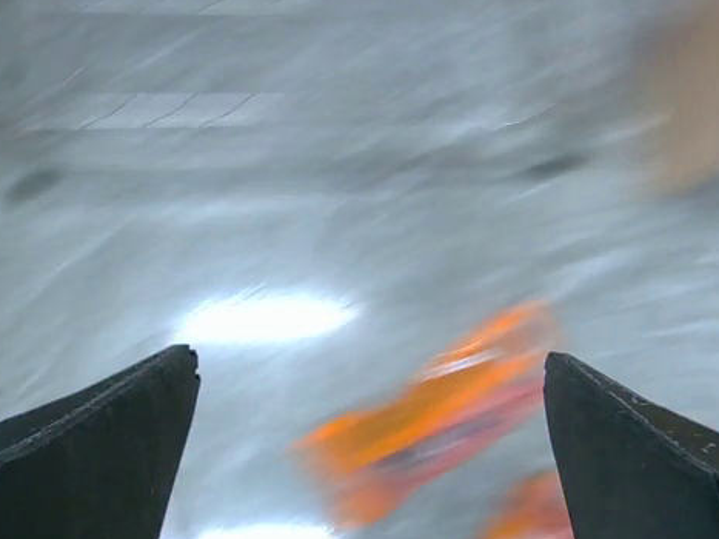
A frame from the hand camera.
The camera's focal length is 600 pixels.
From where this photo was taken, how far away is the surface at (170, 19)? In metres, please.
Roughly 0.473 metres from the viewpoint.

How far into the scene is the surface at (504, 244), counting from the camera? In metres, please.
Maybe 0.448 metres.

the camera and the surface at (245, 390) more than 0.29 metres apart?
Yes

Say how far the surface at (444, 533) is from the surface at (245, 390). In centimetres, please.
It's about 17.1 centimetres.

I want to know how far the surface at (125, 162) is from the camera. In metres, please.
Roughly 0.451 metres.

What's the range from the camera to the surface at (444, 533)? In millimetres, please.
I'd say 409 millimetres.

